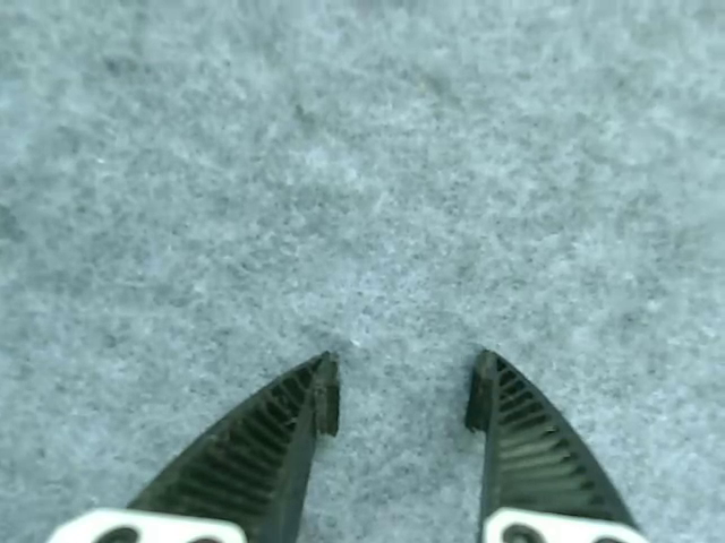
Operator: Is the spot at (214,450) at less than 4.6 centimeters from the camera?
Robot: No.
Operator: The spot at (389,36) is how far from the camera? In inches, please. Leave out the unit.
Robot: 4.4
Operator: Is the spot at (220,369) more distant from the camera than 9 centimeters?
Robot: Yes.
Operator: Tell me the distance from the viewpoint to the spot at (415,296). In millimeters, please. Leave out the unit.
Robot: 118
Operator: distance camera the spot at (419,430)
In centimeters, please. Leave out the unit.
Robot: 12.2
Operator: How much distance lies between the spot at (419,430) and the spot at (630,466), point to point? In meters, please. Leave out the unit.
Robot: 0.054
